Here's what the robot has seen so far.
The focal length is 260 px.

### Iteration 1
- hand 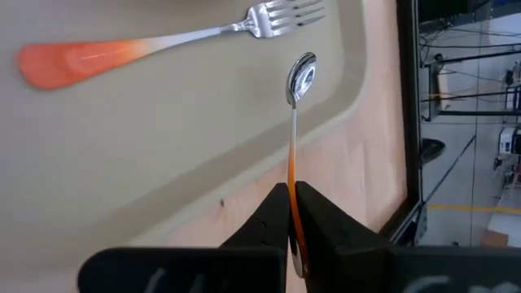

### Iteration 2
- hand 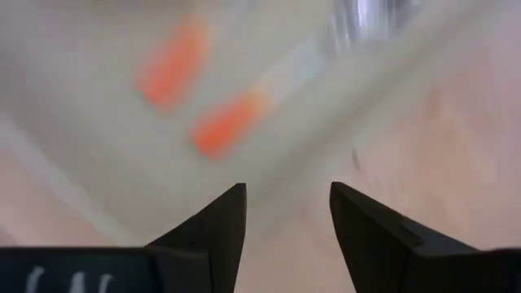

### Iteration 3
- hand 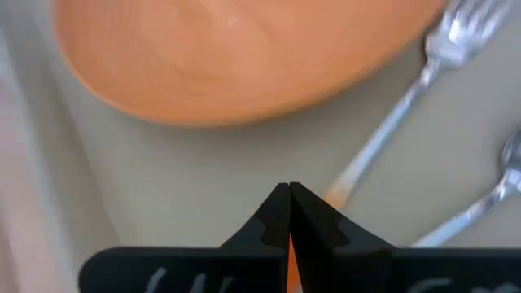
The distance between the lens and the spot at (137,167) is 148mm.
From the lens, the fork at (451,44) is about 120mm away.
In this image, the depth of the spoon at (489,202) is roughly 103mm.
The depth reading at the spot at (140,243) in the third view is 135mm.
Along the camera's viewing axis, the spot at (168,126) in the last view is 151mm out.
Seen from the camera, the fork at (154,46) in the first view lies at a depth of 153mm.
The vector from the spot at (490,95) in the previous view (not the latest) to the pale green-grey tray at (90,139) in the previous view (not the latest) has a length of 267mm.
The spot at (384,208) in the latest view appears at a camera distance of 110mm.
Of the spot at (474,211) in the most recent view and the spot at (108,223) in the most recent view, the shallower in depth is the spot at (474,211) in the most recent view.
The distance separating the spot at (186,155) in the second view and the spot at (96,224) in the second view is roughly 68mm.
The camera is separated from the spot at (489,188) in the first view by 4608mm.
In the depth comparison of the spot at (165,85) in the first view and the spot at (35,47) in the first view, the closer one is the spot at (35,47) in the first view.
